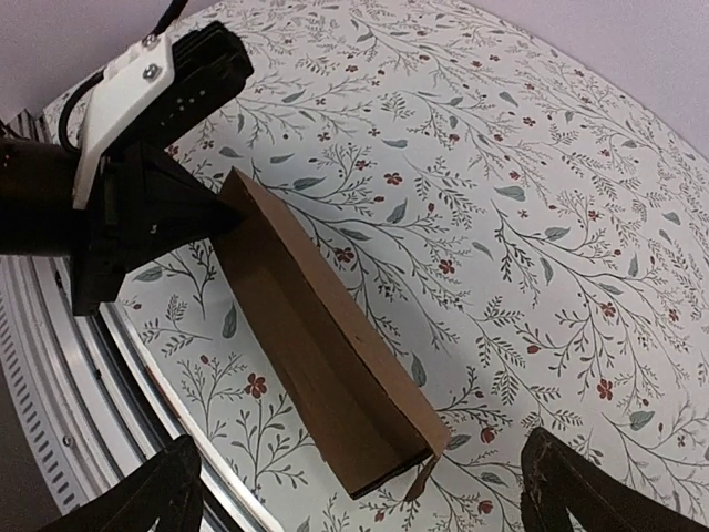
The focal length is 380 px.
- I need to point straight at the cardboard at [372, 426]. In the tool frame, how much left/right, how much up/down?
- right: 8 mm; down: 63 mm
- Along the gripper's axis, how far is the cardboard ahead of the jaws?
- 66 mm
